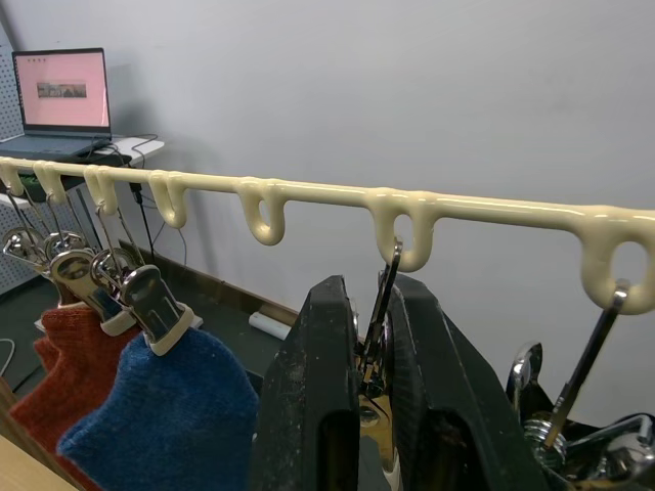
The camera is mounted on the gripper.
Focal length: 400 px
Q: Camera distance of point [148, 345]?
A: 14.3 centimetres.
Q: What's the as-the-crow-flies distance from point [27, 85] to point [301, 322]?
A: 138.1 centimetres.
Q: At what distance from the camera does point [629, 228] appear?
A: 7.3 centimetres.
Q: Please report how much more distance separates the camera from point [27, 85] than from point [301, 322].
A: 101.3 centimetres.
